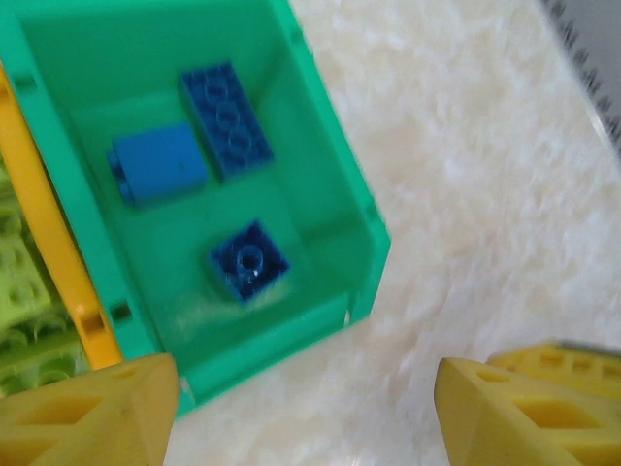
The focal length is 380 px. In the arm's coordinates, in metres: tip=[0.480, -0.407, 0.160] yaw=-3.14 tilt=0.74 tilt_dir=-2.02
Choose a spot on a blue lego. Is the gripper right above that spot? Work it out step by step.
Blue lego: pixel (248, 262)
Where the gripper would land: (234, 344)
Error right in the picture: about 0.006 m
Error up in the picture: about 0.039 m
Picture right, in the arm's axes = (cos(yaw), sin(yaw)) = (cos(-3.14), sin(-3.14)) = (-1.000, -0.002)
Picture up, in the arm's axes = (-sin(yaw), cos(yaw)) = (0.002, -1.000)
Move = error right * picture right + error up * picture up = 0.006 * (-1.000, -0.002) + 0.039 * (0.002, -1.000) = (-0.006, -0.039) m
New position = tip + move = (0.480, -0.407) + (-0.006, -0.039) = (0.474, -0.446) m
Length of the move = sqrt((-0.006)^2 + (-0.039)^2) = 0.039 m
Lined up (within 0.02 m)? 0.039 >= 0.02, so no
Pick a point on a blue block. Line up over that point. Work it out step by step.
Blue block: pixel (231, 131)
Where the gripper would land: (234, 344)
Error right in the picture: about -0.003 m
Error up in the picture: about 0.115 m
Picture right, in the arm's axes = (cos(yaw), sin(yaw)) = (cos(-3.14), sin(-3.14)) = (-1.000, -0.002)
Picture up, in the arm's axes = (-sin(yaw), cos(yaw)) = (0.002, -1.000)
Move = error right * picture right + error up * picture up = -0.003 * (-1.000, -0.002) + 0.115 * (0.002, -1.000) = (0.003, -0.115) m
New position = tip + move = (0.480, -0.407) + (0.003, -0.115) = (0.483, -0.522) m
Length of the move = sqrt(0.003^2 + (-0.115)^2) = 0.115 m
Lined up to begin with (within 0.02 m)? 0.115 >= 0.02, so no
